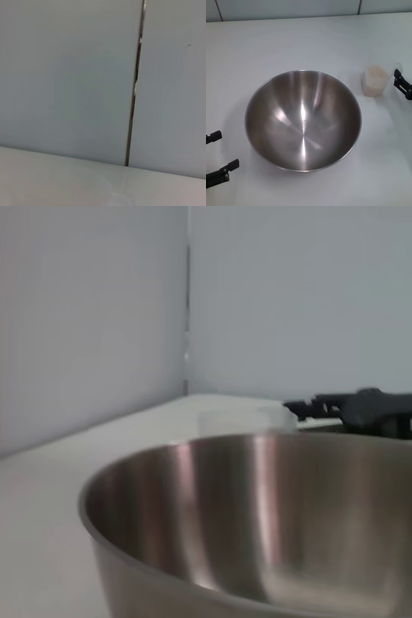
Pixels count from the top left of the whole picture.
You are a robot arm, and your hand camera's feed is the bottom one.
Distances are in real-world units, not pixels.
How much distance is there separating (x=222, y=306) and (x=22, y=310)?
1.145 feet

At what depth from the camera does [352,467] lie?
0.414m

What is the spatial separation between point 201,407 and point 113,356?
14.1 cm

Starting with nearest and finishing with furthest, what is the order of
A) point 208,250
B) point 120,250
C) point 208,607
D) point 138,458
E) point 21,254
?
1. point 208,607
2. point 138,458
3. point 21,254
4. point 120,250
5. point 208,250

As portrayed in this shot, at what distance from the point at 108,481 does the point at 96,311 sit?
1.528 feet

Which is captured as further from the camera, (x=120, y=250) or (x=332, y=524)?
(x=120, y=250)

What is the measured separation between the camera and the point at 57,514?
550mm

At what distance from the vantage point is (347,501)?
414mm

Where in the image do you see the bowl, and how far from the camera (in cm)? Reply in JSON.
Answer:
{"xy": [324, 562], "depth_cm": 41.5}

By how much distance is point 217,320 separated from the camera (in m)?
0.981

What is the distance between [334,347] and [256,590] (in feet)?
1.810

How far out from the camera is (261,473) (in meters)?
0.421

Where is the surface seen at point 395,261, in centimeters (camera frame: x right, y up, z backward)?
(21.8, 17.5, -87.1)

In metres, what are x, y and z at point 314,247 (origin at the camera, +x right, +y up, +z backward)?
(0.132, 0.200, -0.908)

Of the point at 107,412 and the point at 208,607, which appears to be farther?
the point at 107,412

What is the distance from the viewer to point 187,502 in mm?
405

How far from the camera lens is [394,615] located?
394 mm

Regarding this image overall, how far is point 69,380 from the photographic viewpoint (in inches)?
30.29
